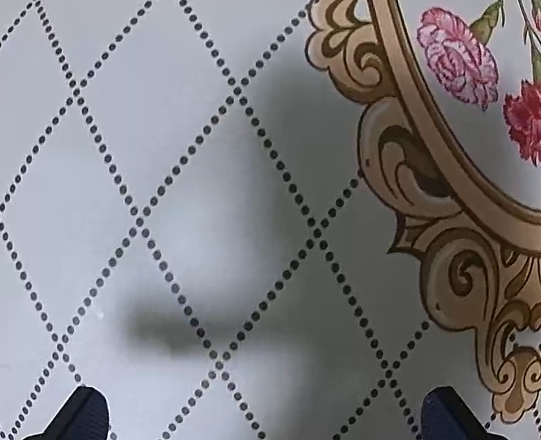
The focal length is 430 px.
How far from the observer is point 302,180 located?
23.6 cm

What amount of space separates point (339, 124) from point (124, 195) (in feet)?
0.425

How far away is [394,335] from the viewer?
0.764ft

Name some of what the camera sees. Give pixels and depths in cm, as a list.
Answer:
- desk [94, 146]: 23.4 cm

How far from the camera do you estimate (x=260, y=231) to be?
0.234m

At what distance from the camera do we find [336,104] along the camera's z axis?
23.9 cm

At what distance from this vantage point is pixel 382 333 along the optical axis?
0.233 meters

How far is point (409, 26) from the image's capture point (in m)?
0.242

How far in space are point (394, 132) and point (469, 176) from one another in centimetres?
5.4

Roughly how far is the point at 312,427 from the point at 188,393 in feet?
0.252

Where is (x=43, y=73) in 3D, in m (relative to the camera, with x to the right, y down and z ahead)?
(-0.144, -0.099, 0.235)

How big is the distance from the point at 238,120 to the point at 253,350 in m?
0.131

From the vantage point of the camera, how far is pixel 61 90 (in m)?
0.235

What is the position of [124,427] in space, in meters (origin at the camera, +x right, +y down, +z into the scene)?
(-0.090, 0.125, 0.225)

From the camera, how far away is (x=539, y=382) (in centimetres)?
23.4
